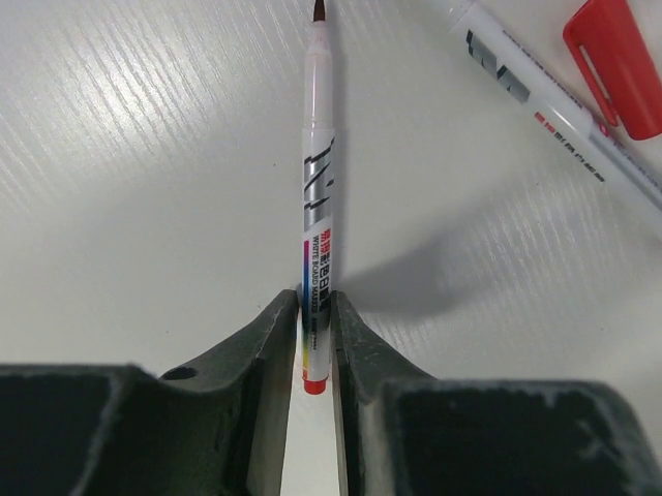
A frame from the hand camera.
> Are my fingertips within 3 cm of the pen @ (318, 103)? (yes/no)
no
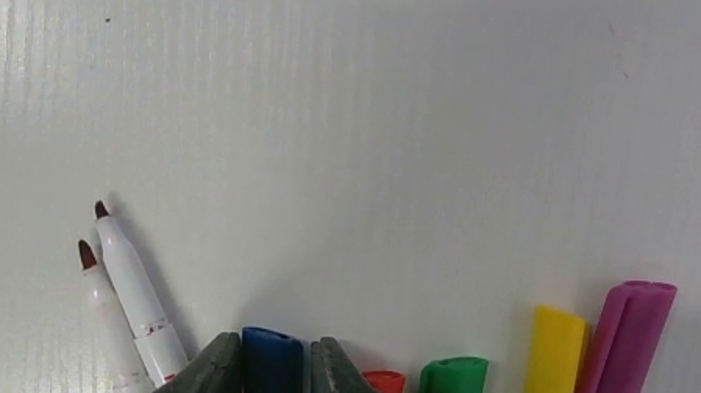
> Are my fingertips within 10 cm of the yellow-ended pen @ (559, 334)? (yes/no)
yes
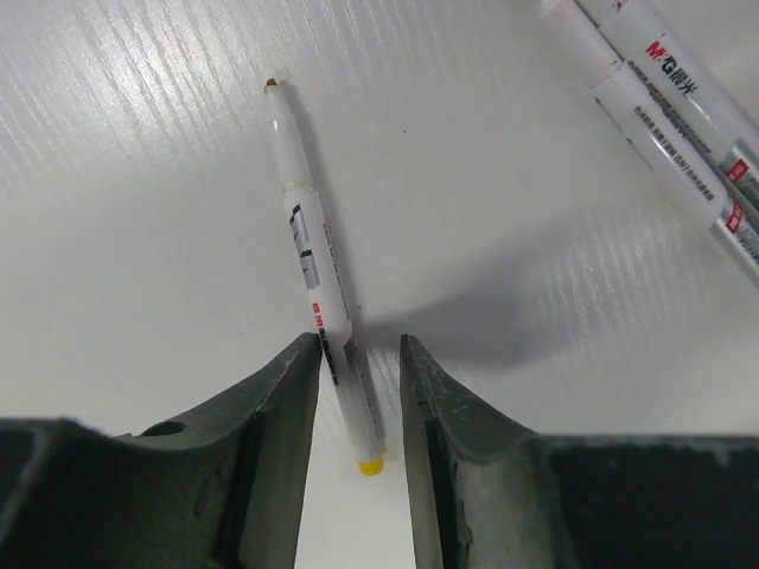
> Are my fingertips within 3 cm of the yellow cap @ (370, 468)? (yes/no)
no
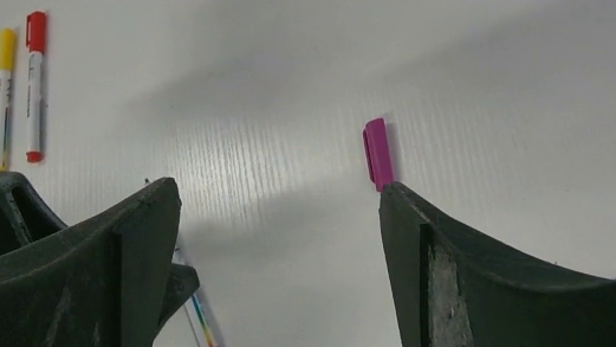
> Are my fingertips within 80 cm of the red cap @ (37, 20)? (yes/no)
yes
